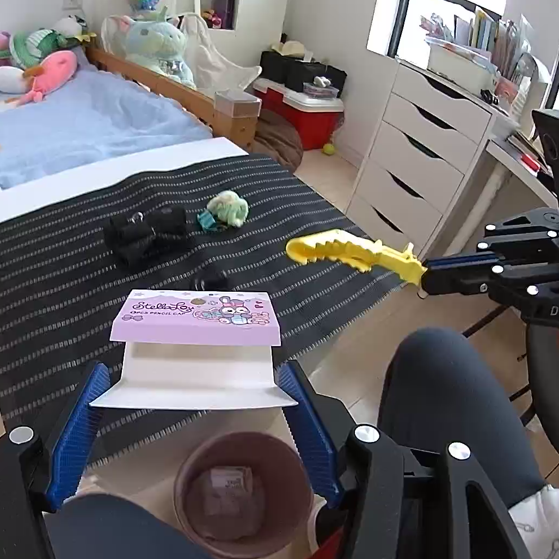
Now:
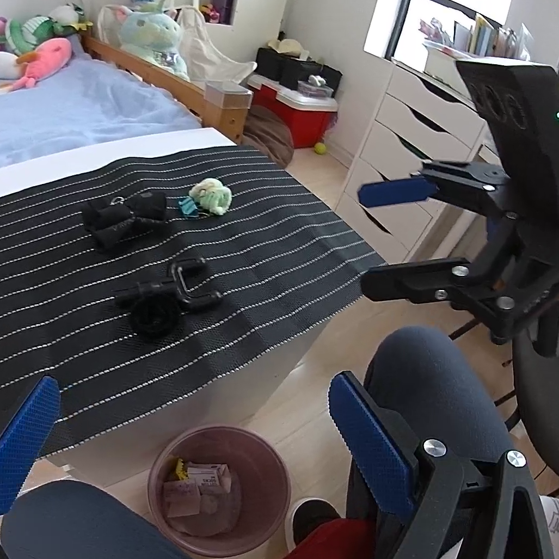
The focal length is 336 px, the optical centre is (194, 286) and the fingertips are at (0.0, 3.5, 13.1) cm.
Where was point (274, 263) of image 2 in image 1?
[293, 273]
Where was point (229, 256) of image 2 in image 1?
[249, 268]
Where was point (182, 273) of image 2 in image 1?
[204, 287]
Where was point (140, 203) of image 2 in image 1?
[160, 220]
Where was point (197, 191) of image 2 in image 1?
[215, 205]
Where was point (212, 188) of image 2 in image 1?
[229, 201]
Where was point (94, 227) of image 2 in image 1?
[117, 245]
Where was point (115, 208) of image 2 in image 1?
[136, 225]
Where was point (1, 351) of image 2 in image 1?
[31, 369]
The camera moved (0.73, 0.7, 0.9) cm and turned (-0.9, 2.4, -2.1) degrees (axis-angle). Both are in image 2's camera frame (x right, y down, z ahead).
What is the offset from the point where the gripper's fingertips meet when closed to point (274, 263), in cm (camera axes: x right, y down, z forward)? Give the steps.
Match in image 1: (293, 273)
Lens distortion: small
Corrected for the turn = (293, 273) rotated by (0.9, -2.4, 2.1) degrees = (278, 271)
Disparity in y = 271 − 263 = 8 px, too small to triangulate
Estimated depth ≈ 31.9 cm
Right of the camera = (x − centre x) × depth ÷ focal length = (274 − 194) × 31.9 ÷ 336 = 7.6 cm
Down from the camera = (y − centre y) × depth ÷ focal length = (263 − 286) × 31.9 ÷ 336 = -2.2 cm
Offset = (right, down, depth) − fingertips = (7.6, -2.2, 31.9) − (0.0, 3.5, 13.1) = (7.6, -5.7, 18.8) cm
If I closed now, would that point be between the fingertips? no
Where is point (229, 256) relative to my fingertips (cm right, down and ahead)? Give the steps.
Match in image 1: (249, 268)
Lens distortion: small
Corrected for the turn = (249, 268) rotated by (0.9, -2.4, 2.1) degrees = (235, 265)
Disparity in y = 265 − 256 = 9 px, too small to triangulate
Estimated depth ≈ 31.7 cm
Right of the camera = (x − centre x) × depth ÷ focal length = (229 − 194) × 31.7 ÷ 336 = 3.3 cm
Down from the camera = (y − centre y) × depth ÷ focal length = (256 − 286) × 31.7 ÷ 336 = -2.8 cm
Offset = (right, down, depth) − fingertips = (3.3, -2.8, 31.7) − (0.0, 3.5, 13.1) = (3.3, -6.3, 18.6) cm
If I closed now, would that point be between the fingertips? no
